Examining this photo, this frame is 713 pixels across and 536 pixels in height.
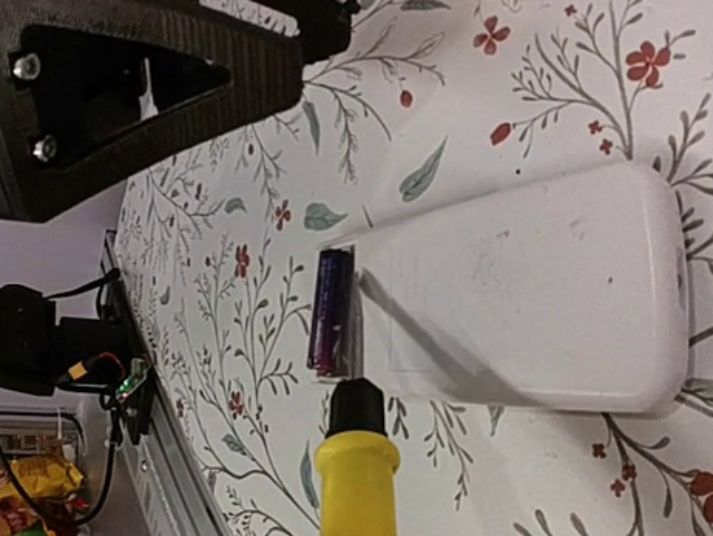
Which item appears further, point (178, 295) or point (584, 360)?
point (178, 295)

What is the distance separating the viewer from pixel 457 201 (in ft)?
0.534

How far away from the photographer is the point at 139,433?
0.395m

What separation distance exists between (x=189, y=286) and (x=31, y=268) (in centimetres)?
39.0

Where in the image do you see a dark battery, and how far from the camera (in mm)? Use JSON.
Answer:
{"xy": [332, 312], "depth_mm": 171}

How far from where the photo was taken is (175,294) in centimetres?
36.8

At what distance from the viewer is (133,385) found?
39.0 cm

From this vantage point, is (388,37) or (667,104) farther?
(388,37)

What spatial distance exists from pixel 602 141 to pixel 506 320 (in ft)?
0.175

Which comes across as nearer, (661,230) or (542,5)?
(661,230)

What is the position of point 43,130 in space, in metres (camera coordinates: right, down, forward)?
(-0.076, -0.034, 0.110)

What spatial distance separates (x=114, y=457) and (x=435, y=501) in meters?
0.448

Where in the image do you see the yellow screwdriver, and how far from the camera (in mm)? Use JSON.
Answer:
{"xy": [355, 521], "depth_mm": 89}

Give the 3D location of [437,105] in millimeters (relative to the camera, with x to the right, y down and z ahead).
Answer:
(28, -56, 175)

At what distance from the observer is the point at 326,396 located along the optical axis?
0.676 ft

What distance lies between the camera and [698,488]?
92 mm

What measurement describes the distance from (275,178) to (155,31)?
0.162 metres

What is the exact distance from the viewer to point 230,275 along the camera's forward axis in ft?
0.956

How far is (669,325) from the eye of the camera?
92mm
